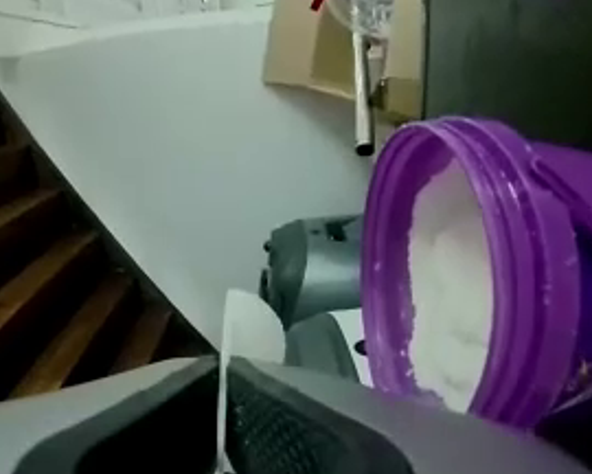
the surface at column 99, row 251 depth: 1.42 m
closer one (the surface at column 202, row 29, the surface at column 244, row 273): The surface at column 202, row 29
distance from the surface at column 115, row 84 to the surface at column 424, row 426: 1.57 m
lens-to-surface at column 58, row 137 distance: 1.24 m
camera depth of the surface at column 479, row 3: 0.30 m
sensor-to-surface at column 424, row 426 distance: 0.07 m
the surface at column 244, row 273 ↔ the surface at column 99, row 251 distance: 0.72 m
